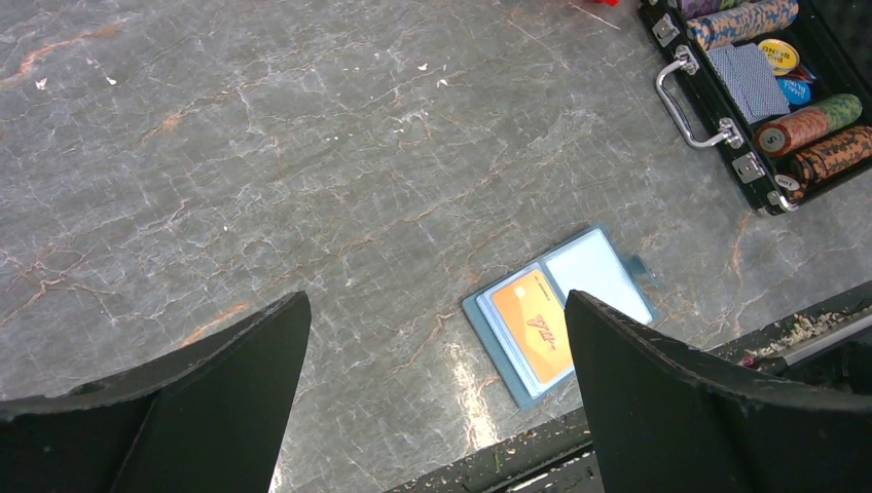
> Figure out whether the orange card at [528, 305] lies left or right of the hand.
right
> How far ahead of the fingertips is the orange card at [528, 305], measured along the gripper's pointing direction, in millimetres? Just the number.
126
